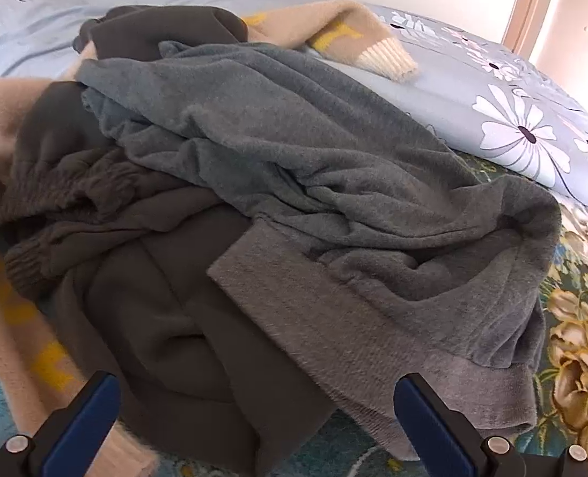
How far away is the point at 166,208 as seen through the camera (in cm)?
17.1

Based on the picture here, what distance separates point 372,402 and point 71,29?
0.56 m

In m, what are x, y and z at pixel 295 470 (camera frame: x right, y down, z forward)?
(0.004, 0.124, 0.146)

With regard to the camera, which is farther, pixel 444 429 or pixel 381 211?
pixel 381 211

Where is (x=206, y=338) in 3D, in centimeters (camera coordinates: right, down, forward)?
(-4.3, 5.0, 15.5)

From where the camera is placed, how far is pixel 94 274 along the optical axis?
0.16 meters

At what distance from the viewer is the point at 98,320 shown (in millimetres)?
154

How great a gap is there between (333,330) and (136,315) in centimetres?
10.3

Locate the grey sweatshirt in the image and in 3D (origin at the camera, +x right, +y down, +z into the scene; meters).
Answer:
[356, 200], at (0.034, -0.021, 0.176)

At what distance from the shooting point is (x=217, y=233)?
0.585ft

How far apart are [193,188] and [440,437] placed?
16.9 cm

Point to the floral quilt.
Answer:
(517,114)

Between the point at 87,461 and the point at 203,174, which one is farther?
the point at 203,174

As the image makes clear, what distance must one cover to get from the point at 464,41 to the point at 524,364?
0.93 metres

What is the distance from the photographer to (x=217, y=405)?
14.0 cm

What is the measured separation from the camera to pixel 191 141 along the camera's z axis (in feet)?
0.60

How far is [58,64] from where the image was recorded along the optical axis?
0.31 meters

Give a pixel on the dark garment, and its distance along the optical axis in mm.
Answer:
[190, 340], 155 mm

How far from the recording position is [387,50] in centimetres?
32.6

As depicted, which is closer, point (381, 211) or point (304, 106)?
point (381, 211)
